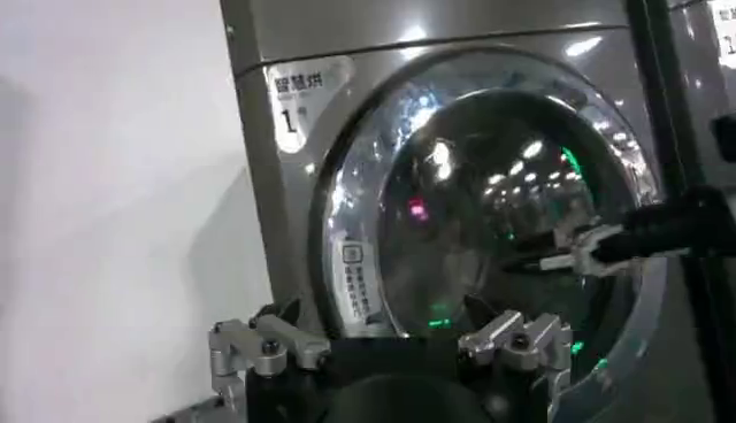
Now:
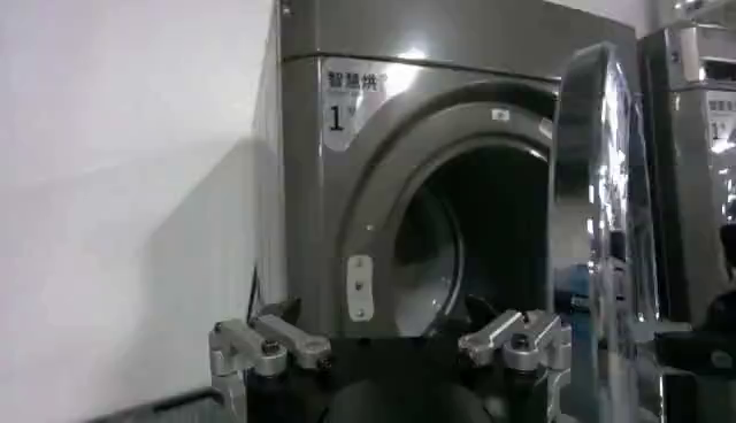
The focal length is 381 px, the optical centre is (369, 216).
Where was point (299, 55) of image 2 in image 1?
[247, 69]
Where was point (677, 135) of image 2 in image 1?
[683, 58]
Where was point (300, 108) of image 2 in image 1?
[256, 119]
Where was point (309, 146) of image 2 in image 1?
[270, 152]
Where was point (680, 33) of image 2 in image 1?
out of view
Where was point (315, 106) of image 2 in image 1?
[268, 114]
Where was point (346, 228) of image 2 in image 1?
[316, 223]
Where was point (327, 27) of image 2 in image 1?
[266, 36]
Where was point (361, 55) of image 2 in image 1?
[305, 56]
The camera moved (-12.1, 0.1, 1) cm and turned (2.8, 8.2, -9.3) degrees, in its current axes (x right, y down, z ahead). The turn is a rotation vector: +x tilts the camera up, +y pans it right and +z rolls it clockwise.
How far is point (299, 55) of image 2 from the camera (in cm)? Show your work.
Match in image 1: (247, 69)
Lens distortion: small
Without the rotation = (247, 69) rotated by (-2.8, -8.2, 9.3) degrees = (212, 60)
Shift in x = 212 - 299 = -87 px
Pixels from centre = 212 - 369 = -157 px
Depth = (focal length * move right - pixels from centre * move ahead) / shift = (381 * (-12.1) - (-157) * 1) / (-87) = (-4610.1 - (-157)) / (-87) = -4453.1 / (-87) = 51.2 cm
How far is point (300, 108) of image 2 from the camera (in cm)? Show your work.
Match in image 1: (256, 119)
Lens distortion: small
Without the rotation = (256, 119) rotated by (-2.8, -8.2, 9.3) degrees = (213, 112)
Shift in x = 213 - 300 = -87 px
Pixels from centre = 213 - 369 = -156 px
Depth = (focal length * move right - pixels from centre * move ahead) / shift = (381 * (-12.1) - (-156) * 1) / (-87) = (-4610.1 - (-156)) / (-87) = -4454.1 / (-87) = 51.2 cm
